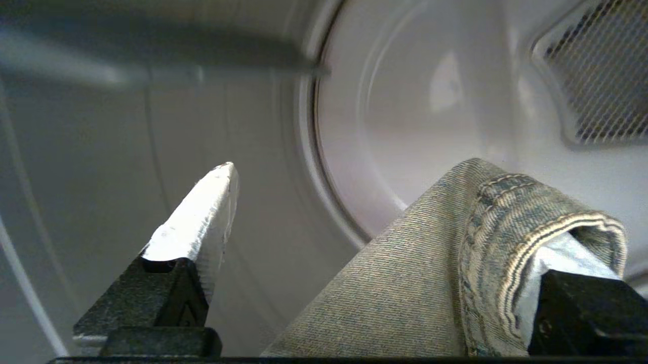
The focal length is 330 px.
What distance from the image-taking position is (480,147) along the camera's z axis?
20.46 inches

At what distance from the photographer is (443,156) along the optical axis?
1.875 feet

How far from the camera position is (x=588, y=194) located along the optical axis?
477mm

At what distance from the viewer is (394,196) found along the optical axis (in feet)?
2.08
